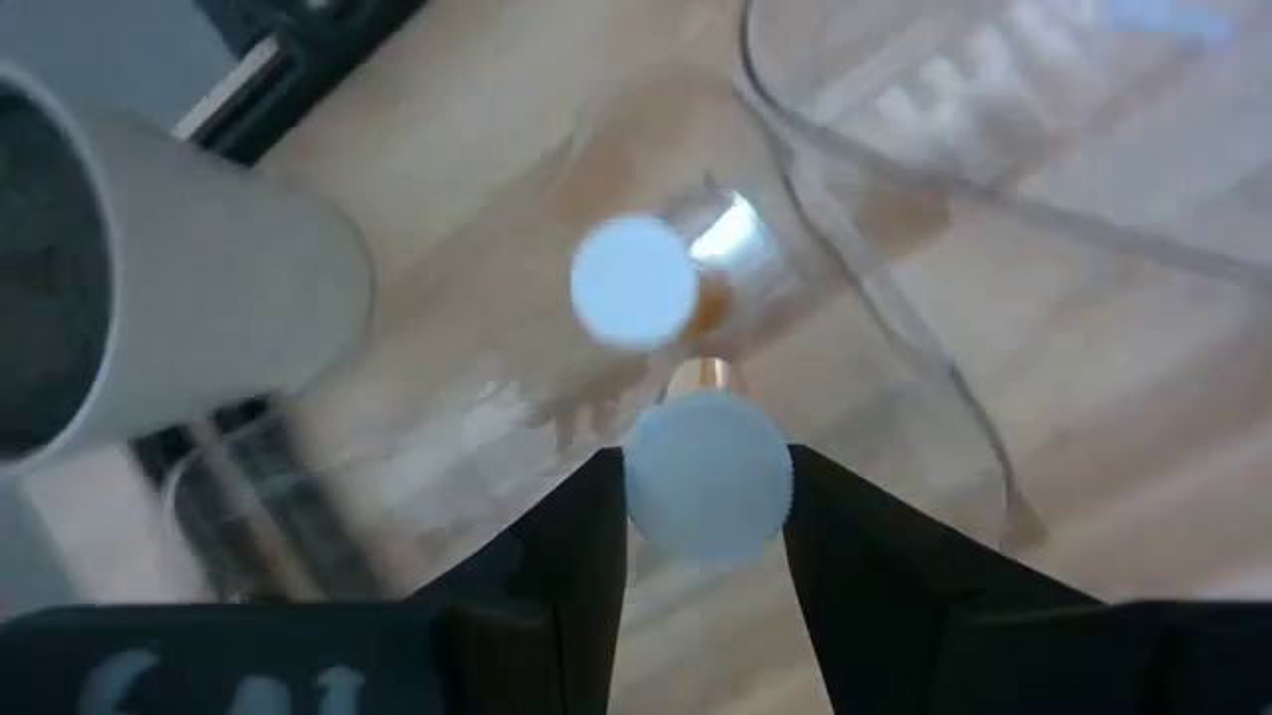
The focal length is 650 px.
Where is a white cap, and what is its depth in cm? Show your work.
Location: (708, 465)
Edges: (702, 392), (716, 564)
Span in the image = √((716 - 702)² + (564 - 392)²) = 173 px
True span ≈ 2.7 cm
Depth = focal length × true span / span in the image = 650 × 2.7 / 173 = 10.1 cm
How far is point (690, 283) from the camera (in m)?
0.217
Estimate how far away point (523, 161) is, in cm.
30.2
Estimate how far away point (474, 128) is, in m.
0.307
